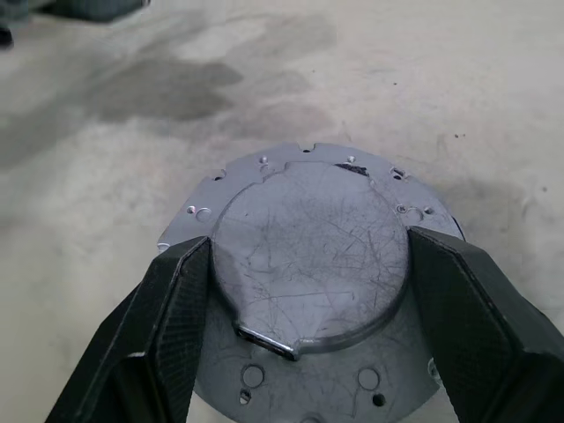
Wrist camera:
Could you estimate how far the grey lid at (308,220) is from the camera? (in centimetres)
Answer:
The camera is 10.3 cm from the grey lid at (308,220).
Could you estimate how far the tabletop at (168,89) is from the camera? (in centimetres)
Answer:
The camera is 19.6 cm from the tabletop at (168,89).
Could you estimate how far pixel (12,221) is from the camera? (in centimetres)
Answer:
The camera is 15.5 cm from pixel (12,221).
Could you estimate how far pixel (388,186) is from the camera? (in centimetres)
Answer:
The camera is 11.0 cm from pixel (388,186).
